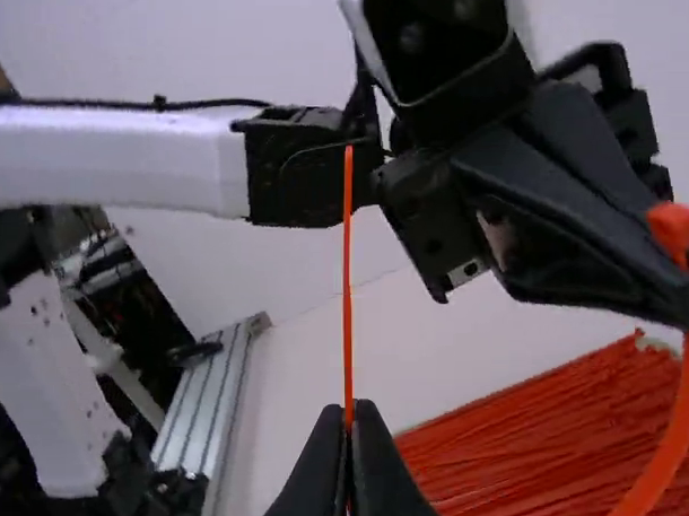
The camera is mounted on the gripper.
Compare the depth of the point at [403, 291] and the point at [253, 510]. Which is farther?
point at [403, 291]
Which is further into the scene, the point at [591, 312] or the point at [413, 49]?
point at [591, 312]
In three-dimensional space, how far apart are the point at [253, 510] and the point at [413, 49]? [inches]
21.5
